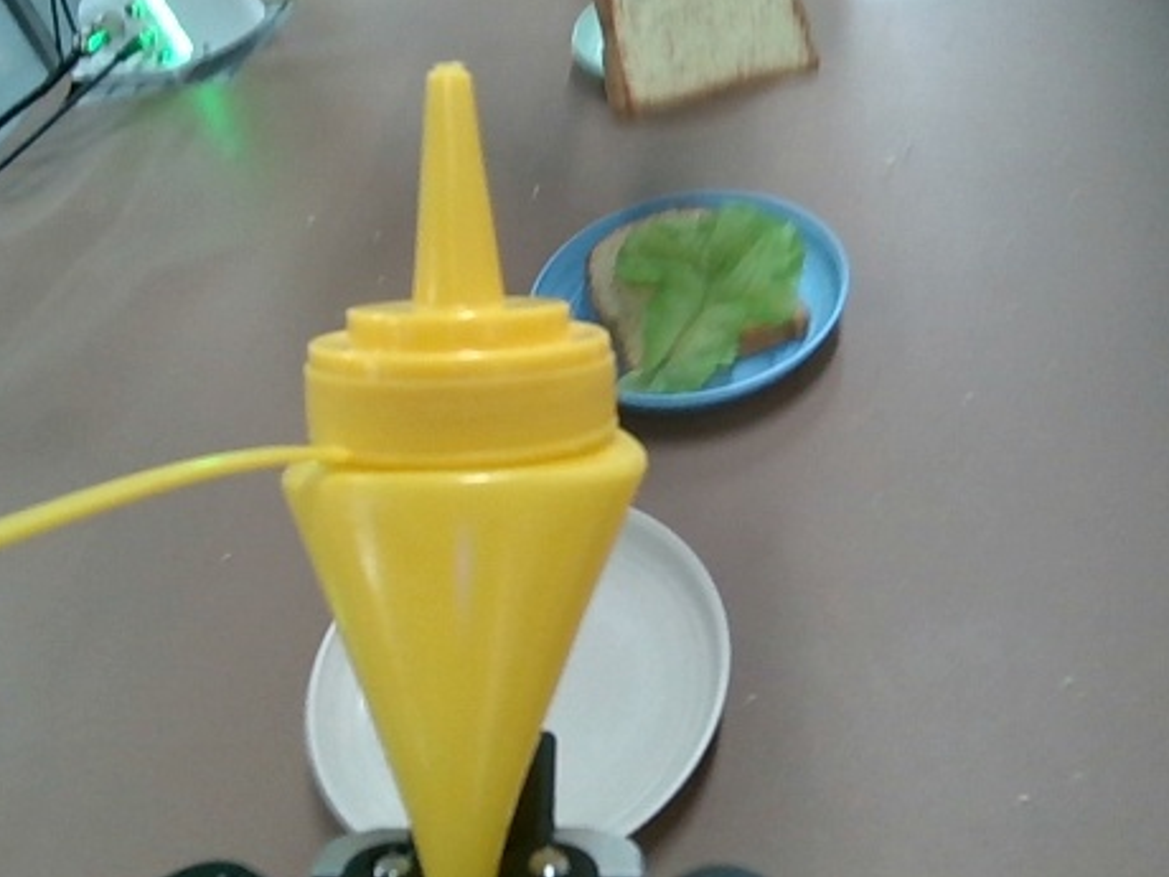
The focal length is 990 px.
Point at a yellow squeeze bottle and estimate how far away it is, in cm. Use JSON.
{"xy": [466, 519], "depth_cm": 9.9}
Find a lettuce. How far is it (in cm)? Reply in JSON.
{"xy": [720, 273], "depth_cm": 59.0}
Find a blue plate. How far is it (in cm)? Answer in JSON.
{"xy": [827, 278], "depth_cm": 58.9}
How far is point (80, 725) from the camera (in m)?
0.508
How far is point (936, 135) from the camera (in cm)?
70.3
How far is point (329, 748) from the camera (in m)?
0.440
